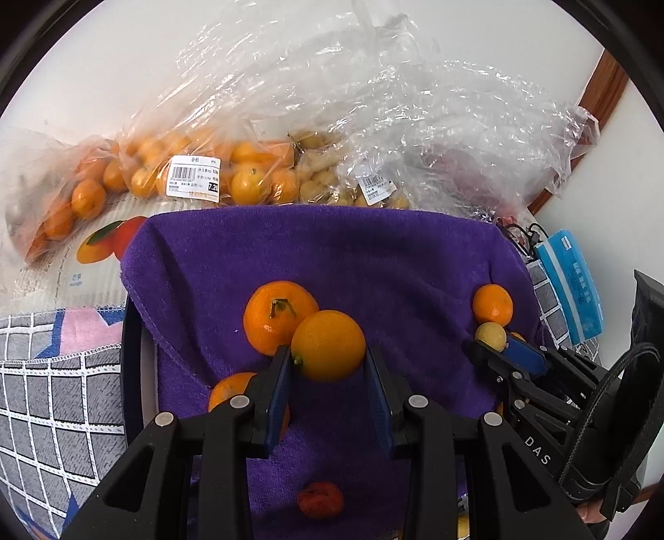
Q: Out of the spot at pixel column 289, row 490 and the spot at pixel column 253, row 239, which is closer in?
A) the spot at pixel column 289, row 490 B) the spot at pixel column 253, row 239
A: A
Q: Find the distance between the spot at pixel column 312, row 73 and the camera.
A) 609 mm B) 311 mm C) 159 mm D) 1192 mm
A: C
Q: How do the spot at pixel column 212, row 490 and the spot at pixel column 524, row 284 compare, which is closer to the camera?
A) the spot at pixel column 212, row 490 B) the spot at pixel column 524, row 284
A: A
Q: how far away is the spot at pixel column 212, row 490 from the spot at pixel column 253, row 239
A) 147 mm B) 267 mm
A: A
